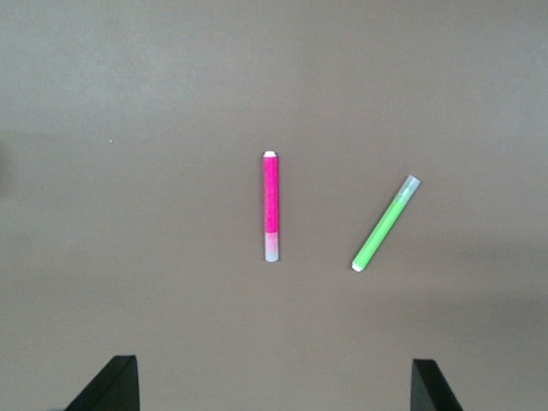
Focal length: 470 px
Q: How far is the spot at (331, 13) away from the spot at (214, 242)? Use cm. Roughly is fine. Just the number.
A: 30
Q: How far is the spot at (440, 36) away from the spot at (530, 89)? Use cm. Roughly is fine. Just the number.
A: 12
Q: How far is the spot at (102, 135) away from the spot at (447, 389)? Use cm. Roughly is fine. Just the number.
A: 53
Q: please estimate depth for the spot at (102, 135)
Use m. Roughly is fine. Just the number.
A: 0.57
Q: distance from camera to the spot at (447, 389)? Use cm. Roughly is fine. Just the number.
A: 12
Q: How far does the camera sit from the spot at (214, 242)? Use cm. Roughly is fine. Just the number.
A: 58
